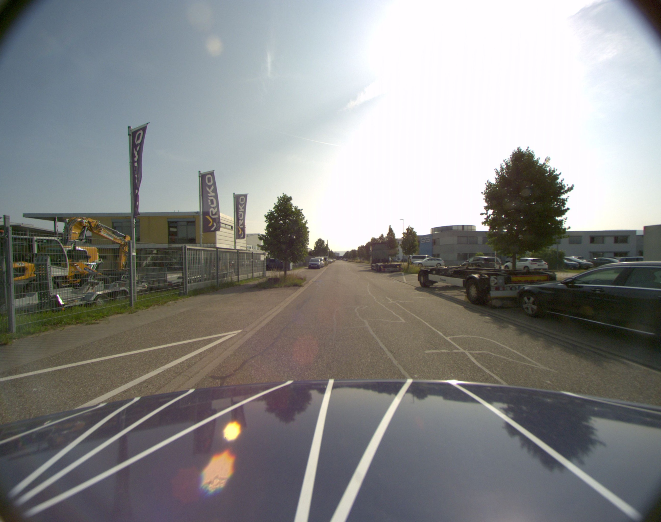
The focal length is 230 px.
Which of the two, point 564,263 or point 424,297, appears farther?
point 564,263

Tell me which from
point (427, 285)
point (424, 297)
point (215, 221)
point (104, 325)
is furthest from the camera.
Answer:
point (427, 285)

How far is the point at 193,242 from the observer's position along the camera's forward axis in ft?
111

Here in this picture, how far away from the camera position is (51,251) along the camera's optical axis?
5062 millimetres

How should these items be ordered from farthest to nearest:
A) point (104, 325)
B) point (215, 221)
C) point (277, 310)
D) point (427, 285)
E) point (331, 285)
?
point (331, 285) → point (427, 285) → point (215, 221) → point (277, 310) → point (104, 325)

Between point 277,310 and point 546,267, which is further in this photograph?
point 546,267

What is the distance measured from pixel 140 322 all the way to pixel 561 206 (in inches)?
563

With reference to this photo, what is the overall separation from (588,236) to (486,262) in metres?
46.8

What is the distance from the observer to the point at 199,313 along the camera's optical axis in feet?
23.3

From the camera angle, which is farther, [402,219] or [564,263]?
[402,219]

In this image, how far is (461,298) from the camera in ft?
32.0

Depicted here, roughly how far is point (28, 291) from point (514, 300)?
468 inches

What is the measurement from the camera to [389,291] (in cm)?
1239

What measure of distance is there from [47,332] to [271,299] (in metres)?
6.12

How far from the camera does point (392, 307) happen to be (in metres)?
8.18

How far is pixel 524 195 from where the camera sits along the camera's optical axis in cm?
933

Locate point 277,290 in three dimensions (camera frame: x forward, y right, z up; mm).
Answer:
(12551, -2957, -1453)

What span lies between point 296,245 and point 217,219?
455 cm

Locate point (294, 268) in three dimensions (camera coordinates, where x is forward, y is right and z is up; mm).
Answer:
(32557, -5181, -727)

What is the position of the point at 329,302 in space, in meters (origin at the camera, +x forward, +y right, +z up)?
(9.30, -0.10, -1.58)

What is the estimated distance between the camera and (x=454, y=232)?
45.7m

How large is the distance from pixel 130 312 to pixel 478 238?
54101 mm

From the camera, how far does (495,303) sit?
7.04 m
